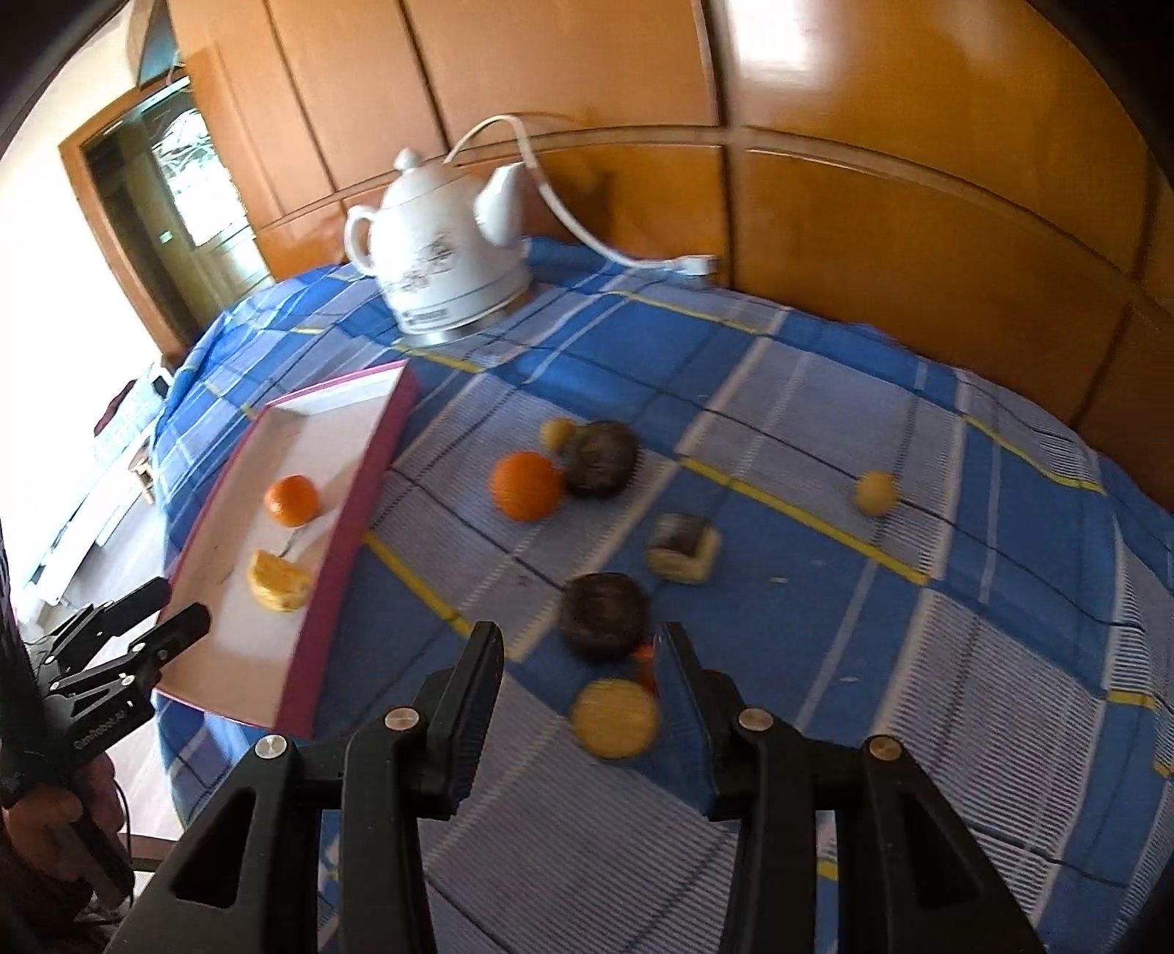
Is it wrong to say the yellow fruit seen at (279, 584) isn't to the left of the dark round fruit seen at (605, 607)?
Yes
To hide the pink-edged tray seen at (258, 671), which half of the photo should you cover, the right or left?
Left
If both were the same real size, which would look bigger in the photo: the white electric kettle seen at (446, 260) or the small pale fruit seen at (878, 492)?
The small pale fruit
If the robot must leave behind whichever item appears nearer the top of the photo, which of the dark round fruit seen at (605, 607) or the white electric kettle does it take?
The dark round fruit
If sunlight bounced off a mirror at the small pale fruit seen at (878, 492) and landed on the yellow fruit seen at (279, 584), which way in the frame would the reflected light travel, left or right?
Left
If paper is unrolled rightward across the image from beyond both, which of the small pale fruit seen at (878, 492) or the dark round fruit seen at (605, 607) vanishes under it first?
The dark round fruit
